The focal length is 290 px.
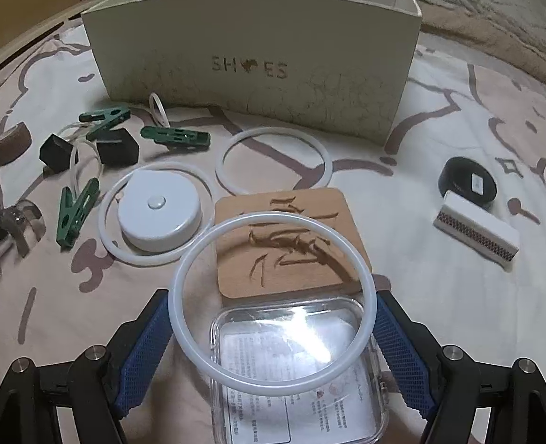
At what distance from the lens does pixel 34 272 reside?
0.447ft

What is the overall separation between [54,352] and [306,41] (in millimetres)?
247

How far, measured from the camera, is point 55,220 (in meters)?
0.16

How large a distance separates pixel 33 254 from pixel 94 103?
19.8 centimetres

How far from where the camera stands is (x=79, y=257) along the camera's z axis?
146 millimetres

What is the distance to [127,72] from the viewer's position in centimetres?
23.4

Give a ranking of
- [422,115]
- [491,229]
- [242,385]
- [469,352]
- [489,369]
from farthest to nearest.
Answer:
[422,115]
[491,229]
[469,352]
[242,385]
[489,369]

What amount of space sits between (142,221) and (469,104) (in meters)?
0.36

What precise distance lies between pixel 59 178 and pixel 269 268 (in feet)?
0.62

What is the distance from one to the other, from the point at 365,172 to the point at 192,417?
185 mm

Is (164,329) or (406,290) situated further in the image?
(406,290)

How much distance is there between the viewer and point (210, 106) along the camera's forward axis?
0.24 meters

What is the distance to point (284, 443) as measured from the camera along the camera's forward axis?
9.3 centimetres

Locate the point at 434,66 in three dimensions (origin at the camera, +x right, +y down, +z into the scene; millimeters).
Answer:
(225, -216, 316)

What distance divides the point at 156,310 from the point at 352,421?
93 mm

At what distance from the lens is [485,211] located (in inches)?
6.14

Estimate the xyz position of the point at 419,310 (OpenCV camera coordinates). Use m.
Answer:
(0.078, 0.047, 0.136)

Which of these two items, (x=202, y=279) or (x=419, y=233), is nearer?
(x=202, y=279)

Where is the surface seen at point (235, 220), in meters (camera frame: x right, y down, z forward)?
(-0.018, -0.001, 0.138)

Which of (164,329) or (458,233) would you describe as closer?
(164,329)

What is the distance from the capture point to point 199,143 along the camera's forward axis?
0.658ft

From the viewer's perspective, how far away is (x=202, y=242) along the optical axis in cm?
13.1

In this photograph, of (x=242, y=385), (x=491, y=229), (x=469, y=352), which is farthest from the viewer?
(x=491, y=229)
